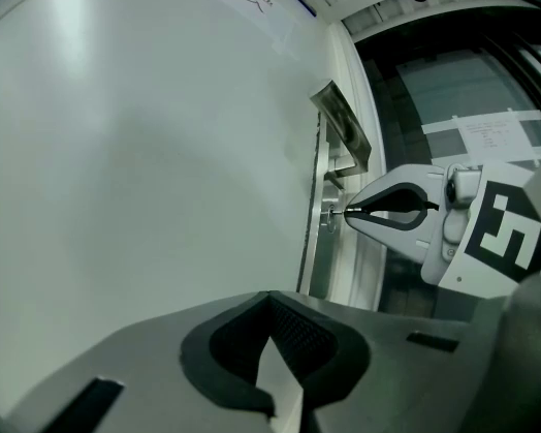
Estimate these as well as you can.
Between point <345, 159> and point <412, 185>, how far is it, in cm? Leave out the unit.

8.8

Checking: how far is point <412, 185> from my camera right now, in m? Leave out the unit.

0.129

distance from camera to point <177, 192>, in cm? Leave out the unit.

9.5

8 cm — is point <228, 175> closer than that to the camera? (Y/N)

N

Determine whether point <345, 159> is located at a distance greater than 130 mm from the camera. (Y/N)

Y

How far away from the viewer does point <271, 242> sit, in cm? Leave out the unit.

14.7

